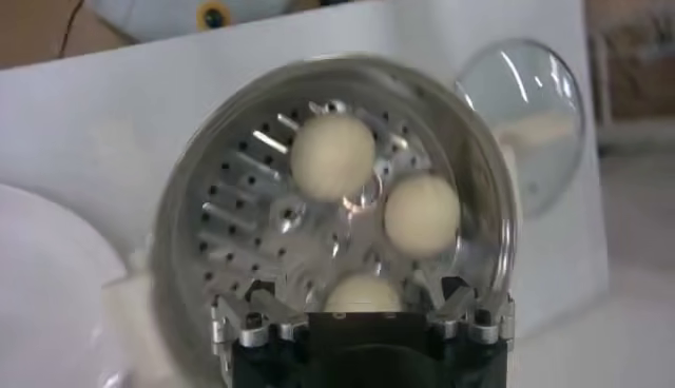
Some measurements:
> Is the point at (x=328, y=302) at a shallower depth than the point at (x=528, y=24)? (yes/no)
yes
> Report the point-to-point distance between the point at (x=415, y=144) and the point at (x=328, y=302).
7 in
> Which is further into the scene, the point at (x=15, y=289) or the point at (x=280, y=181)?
the point at (x=15, y=289)
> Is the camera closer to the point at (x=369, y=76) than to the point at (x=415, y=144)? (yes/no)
yes
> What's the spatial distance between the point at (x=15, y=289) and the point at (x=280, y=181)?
13 in
